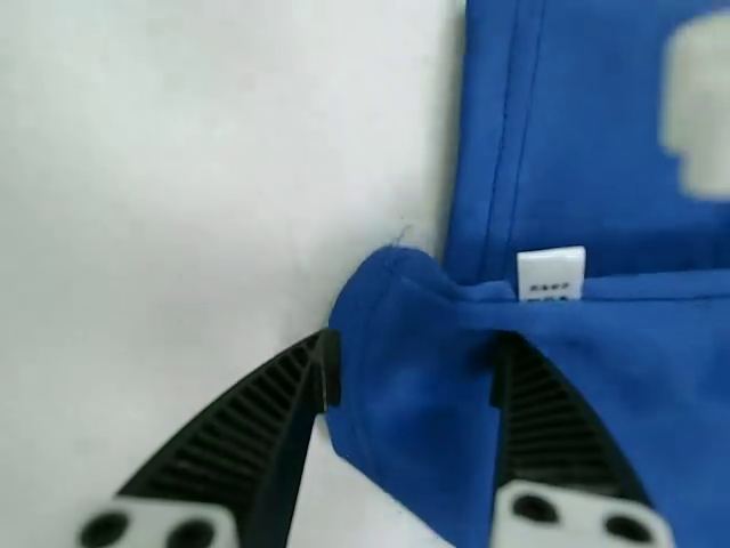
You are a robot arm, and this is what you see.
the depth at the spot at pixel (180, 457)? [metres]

0.089 metres from the camera.

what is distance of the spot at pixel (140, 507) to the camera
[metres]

The spot at pixel (140, 507) sits about 0.075 metres away.

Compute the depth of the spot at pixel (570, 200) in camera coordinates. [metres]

I'd say 0.145 metres.

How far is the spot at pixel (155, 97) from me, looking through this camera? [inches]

Estimated at 5.7 inches.

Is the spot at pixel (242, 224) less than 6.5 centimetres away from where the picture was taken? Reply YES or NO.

NO

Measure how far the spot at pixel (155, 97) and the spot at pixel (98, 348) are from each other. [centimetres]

~8.3 centimetres

